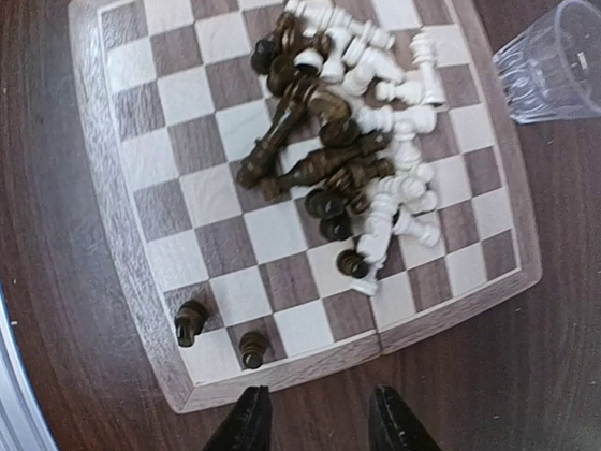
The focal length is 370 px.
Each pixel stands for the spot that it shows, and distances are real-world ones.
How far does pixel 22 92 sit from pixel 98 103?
0.086 meters

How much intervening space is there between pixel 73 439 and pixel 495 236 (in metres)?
0.363

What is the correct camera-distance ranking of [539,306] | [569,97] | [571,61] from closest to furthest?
[569,97] → [571,61] → [539,306]

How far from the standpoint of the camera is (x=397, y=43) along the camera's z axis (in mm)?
212

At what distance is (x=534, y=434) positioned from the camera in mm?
285

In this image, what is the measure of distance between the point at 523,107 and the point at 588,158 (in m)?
0.122

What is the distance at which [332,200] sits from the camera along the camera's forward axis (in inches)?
7.73

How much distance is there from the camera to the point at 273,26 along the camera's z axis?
200mm

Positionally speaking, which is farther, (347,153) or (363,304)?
(363,304)

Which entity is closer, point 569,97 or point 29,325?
point 569,97

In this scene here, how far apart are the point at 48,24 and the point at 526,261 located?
0.404 metres

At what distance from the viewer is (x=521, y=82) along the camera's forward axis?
0.212m

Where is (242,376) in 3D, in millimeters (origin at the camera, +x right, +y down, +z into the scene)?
(-37, 94, 212)

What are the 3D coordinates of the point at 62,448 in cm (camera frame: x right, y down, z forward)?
(-20.0, 18.8, 22.1)

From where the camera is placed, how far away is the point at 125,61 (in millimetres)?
190

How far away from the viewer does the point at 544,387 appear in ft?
0.920

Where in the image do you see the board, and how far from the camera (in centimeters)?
(186, 96), 19.7 centimeters

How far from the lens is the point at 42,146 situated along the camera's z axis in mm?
208
